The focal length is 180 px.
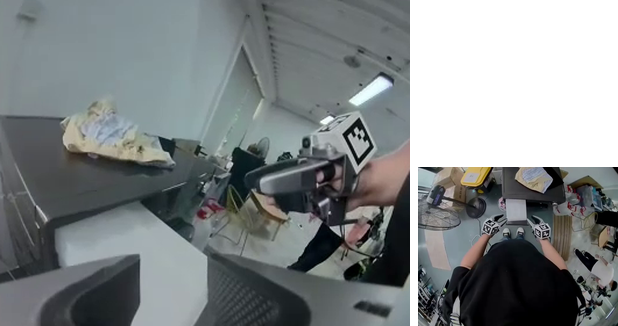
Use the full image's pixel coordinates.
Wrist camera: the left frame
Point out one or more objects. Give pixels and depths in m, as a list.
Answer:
- drawer (112, 236): 0.229 m

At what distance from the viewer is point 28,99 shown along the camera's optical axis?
0.50 meters

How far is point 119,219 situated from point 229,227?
97.68 inches

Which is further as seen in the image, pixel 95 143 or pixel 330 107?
pixel 330 107

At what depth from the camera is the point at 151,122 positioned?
1.34 m

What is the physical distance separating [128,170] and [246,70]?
3468 millimetres

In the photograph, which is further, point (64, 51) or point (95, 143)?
point (64, 51)

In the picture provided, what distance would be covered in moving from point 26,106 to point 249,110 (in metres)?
5.04

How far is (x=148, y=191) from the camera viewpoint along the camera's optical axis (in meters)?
0.31

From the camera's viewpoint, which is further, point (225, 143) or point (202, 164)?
point (225, 143)

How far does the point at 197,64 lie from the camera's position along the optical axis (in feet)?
4.99

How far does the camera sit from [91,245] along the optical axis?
195mm

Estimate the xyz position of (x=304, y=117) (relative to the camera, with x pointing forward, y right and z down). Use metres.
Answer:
(5.093, 3.039, -1.373)

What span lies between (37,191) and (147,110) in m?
1.16

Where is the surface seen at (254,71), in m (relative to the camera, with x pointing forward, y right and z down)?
(3.495, 1.075, -1.914)

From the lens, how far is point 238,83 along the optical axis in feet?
10.32

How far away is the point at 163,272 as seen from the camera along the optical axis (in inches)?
8.71

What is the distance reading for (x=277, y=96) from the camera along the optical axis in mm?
5483
